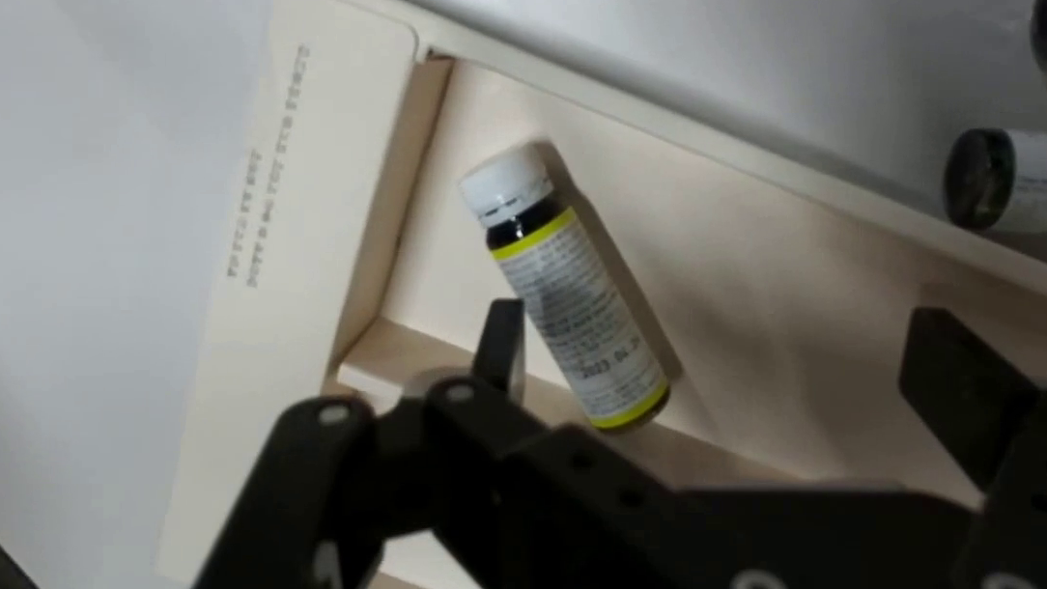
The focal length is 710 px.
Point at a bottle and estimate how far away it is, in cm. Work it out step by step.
Pixel: (582, 312)
Edges: (490, 159), (644, 419)
Size in the image = √((644 − 490)² + (419 − 159)²) = 302 px
True size ≈ 7.7 cm
Depth = focal length × true size ÷ size in the image = 710 × 7.7 ÷ 302 = 18.1 cm
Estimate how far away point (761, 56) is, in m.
0.177
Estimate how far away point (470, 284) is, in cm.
20.0
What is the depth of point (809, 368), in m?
0.198
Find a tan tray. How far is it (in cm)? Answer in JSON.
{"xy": [293, 215], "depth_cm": 17.1}
